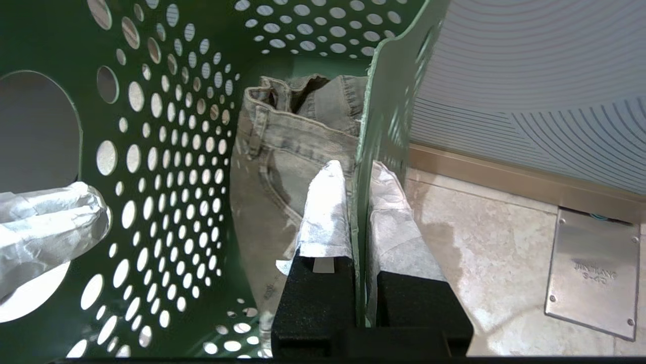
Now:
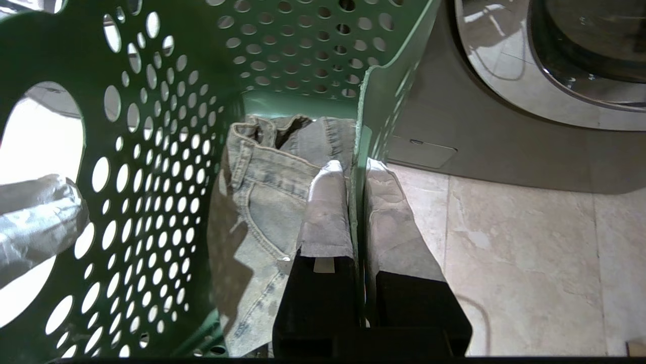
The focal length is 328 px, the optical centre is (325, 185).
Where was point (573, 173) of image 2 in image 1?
out of view
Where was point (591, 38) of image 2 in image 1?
out of view
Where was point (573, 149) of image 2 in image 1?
out of view
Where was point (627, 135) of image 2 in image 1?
out of view
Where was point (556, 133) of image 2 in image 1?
out of view
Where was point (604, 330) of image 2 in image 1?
out of view
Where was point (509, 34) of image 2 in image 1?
out of view
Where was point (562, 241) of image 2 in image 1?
out of view
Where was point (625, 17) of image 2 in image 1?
out of view
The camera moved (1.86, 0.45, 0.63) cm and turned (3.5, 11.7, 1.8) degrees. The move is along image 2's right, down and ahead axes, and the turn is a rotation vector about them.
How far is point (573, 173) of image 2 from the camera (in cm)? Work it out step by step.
Match in image 1: out of view, so can't triangulate
Depth by eye ≈ 66.2 cm
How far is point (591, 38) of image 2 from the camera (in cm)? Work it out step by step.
Match in image 1: out of view, so can't triangulate
Depth by eye ≈ 35.0 cm
